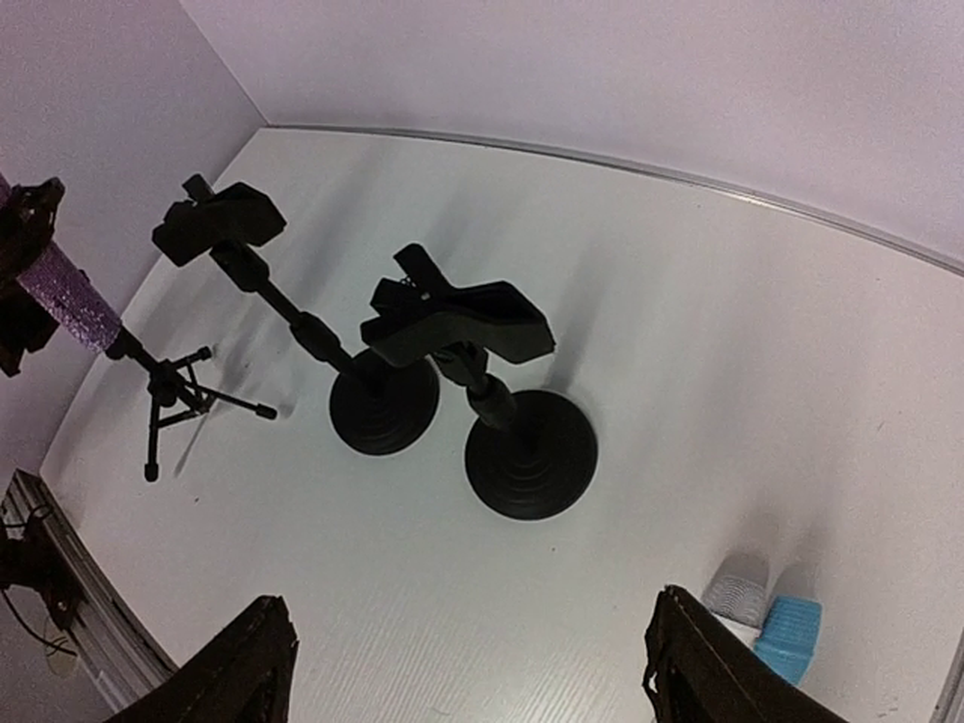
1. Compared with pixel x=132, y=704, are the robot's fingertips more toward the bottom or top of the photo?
top
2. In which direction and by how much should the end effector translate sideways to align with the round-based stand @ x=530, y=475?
2.0 in to the right
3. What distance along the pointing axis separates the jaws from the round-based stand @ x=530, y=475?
about 10.2 in
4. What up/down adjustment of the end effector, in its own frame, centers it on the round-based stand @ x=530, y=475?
6.7 in down
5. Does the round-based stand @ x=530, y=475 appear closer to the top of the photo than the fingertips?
yes
